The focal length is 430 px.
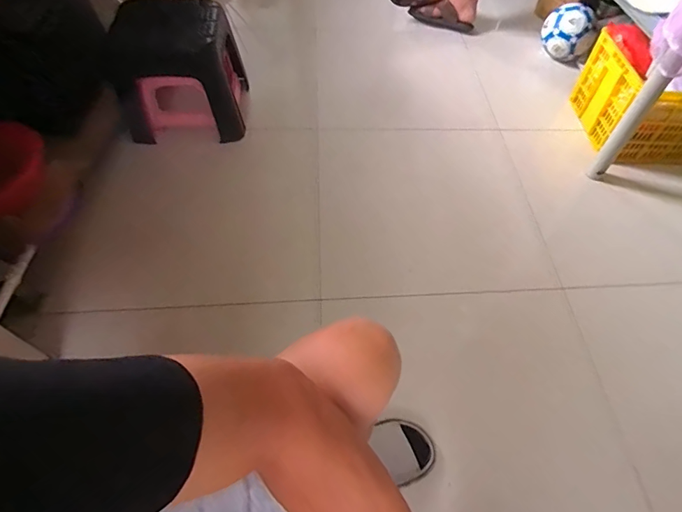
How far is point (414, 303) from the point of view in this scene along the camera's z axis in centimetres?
102.7

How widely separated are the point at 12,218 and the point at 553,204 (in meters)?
1.34

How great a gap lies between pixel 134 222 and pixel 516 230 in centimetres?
118.5

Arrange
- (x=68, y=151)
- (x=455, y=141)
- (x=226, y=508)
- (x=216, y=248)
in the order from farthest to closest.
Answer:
(x=216, y=248) > (x=455, y=141) > (x=68, y=151) > (x=226, y=508)

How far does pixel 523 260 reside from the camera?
3.525 ft

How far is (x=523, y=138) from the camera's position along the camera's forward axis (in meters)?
1.32

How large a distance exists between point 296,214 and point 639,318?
111.0cm

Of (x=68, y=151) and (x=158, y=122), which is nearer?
(x=68, y=151)

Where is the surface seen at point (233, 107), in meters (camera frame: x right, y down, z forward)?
(-0.310, -0.436, 1.248)

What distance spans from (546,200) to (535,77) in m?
0.70

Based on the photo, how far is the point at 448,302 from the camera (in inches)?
40.34

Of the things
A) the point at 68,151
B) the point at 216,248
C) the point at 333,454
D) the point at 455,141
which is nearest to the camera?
the point at 333,454

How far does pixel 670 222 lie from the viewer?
1168mm

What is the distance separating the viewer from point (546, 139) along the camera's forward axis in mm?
1311

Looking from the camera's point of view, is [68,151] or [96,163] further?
[96,163]

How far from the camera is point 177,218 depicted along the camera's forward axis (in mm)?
1492

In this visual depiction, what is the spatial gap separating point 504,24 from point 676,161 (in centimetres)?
92.6

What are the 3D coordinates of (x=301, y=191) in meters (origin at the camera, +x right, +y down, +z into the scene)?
(-0.137, -0.239, 1.544)

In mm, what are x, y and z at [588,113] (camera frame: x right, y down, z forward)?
(818, -472, 1311)

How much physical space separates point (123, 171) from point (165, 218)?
199mm

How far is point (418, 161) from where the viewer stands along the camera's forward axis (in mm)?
1250

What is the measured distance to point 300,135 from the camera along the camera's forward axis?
4.713 ft
